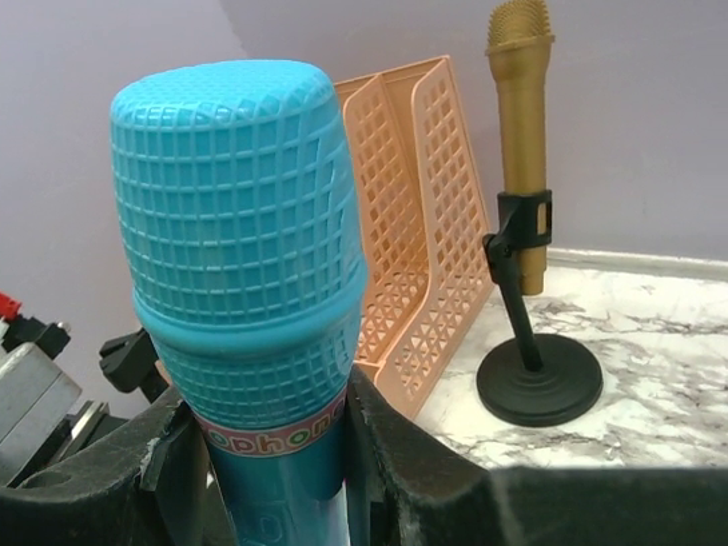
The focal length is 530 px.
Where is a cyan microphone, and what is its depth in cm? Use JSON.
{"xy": [241, 254], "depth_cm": 7.8}
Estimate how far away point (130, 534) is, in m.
0.066
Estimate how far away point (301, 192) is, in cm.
7.7
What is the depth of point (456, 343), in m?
0.586
